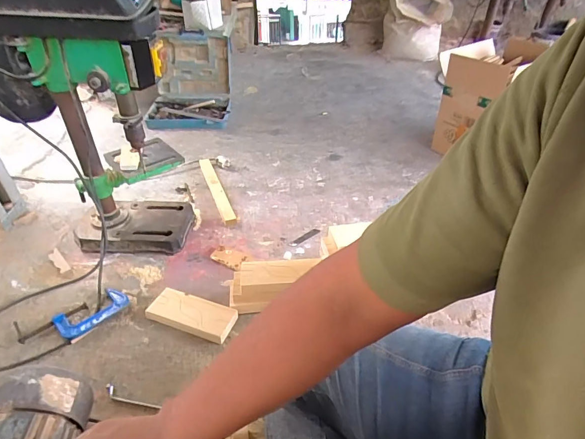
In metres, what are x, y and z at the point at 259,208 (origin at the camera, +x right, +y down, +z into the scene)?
(-0.097, -0.033, 1.104)

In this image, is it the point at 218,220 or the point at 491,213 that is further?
the point at 218,220

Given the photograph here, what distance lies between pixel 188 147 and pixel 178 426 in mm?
1147

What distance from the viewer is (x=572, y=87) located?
197 mm

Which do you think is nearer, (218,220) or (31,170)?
(218,220)

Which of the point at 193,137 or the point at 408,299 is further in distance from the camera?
the point at 193,137

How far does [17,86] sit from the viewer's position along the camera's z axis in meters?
0.771

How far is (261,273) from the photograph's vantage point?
31.32 inches

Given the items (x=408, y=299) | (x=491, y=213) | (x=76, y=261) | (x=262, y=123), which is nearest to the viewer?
(x=491, y=213)

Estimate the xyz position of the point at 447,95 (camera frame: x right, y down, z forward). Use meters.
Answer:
(0.475, -0.379, 1.163)

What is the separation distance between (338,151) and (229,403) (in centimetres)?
108.2

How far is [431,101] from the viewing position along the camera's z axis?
1.567m

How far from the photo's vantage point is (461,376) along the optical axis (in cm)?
44.4

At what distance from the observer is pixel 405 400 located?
1.457ft

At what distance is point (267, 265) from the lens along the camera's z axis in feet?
2.684

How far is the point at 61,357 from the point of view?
0.722 m

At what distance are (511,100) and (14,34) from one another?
86.0cm

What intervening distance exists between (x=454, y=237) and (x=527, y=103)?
0.308 ft

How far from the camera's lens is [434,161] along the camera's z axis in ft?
4.218

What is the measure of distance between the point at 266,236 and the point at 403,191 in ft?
1.494

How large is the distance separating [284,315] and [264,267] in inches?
18.06

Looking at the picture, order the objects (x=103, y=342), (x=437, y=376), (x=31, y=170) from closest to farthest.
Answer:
(x=437, y=376)
(x=103, y=342)
(x=31, y=170)

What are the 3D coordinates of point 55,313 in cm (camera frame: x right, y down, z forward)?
(-51.2, 20.2, 80.8)
